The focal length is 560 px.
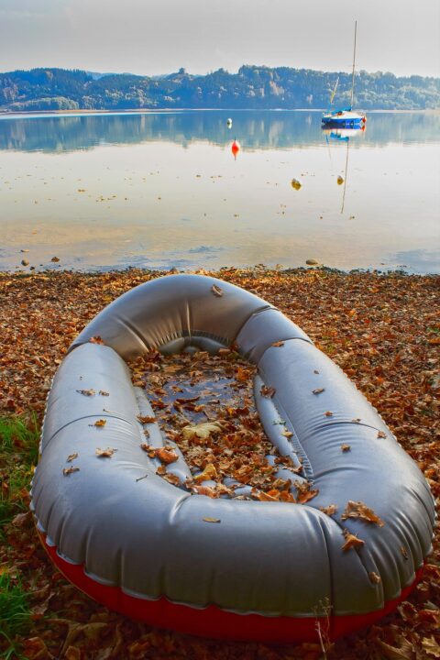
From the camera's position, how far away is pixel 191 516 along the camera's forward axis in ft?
9.22

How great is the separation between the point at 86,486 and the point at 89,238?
14.9 meters

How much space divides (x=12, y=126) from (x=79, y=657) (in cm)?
7976

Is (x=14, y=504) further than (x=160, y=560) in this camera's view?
Yes

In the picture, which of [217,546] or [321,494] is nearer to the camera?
[217,546]

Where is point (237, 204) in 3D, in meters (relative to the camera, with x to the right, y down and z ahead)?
(0.70, -4.93, 21.91)

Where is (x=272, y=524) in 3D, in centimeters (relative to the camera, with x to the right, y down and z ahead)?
(26, 98, 279)

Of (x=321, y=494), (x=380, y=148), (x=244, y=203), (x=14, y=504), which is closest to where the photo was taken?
(x=321, y=494)

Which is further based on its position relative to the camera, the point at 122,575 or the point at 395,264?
the point at 395,264

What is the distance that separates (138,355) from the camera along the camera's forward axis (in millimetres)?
5605

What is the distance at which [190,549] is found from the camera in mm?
2688

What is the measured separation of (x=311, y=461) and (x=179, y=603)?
1341 millimetres

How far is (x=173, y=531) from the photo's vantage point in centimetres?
275

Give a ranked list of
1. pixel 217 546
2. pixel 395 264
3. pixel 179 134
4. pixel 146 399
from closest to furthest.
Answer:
pixel 217 546 → pixel 146 399 → pixel 395 264 → pixel 179 134

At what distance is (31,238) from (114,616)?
15.5m

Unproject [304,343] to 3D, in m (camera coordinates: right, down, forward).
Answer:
(0.80, 0.13, 5.25)

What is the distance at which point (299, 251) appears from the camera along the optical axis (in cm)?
1583

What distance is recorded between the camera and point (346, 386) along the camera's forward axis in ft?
14.4

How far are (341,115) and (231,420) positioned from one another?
151ft

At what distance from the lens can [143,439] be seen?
4.16m

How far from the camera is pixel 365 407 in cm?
411

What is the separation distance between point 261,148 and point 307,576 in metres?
43.1

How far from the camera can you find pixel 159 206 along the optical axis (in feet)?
70.6
